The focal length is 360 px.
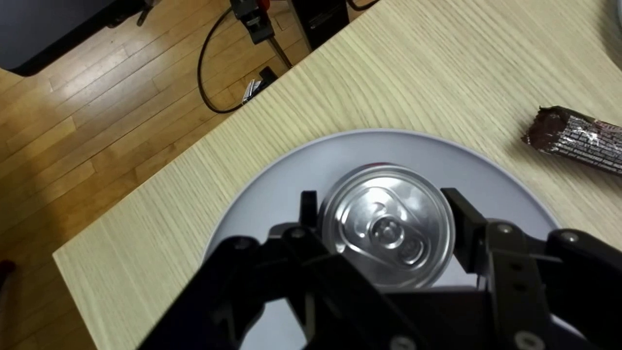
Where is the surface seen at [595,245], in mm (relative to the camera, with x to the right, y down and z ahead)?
(91, 23, 115)

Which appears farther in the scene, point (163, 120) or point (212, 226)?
point (163, 120)

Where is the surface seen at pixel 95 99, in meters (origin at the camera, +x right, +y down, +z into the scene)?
(-0.814, -0.282, 1.331)

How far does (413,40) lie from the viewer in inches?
10.90

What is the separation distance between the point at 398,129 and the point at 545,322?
0.671ft

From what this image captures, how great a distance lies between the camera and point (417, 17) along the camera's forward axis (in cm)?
27.9

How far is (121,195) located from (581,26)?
1.330 metres

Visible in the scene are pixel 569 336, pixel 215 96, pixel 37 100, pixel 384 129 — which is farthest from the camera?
pixel 37 100

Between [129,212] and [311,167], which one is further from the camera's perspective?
[129,212]

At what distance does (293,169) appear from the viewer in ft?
0.895

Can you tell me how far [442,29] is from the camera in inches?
10.80

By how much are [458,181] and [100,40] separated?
1.536 metres

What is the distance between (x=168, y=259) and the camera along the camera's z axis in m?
0.286

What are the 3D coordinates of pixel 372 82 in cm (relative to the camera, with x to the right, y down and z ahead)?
(4.6, -7.2, 27.8)

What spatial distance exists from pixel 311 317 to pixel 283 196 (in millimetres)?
171

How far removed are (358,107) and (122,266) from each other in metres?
0.231

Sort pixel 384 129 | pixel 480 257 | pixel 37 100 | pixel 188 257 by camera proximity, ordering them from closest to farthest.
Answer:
pixel 480 257
pixel 384 129
pixel 188 257
pixel 37 100

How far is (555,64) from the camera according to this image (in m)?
0.257

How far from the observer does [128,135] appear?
1.280m

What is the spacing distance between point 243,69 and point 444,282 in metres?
1.125

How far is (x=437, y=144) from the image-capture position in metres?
0.253

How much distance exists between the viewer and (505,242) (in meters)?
0.117

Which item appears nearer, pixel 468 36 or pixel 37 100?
pixel 468 36
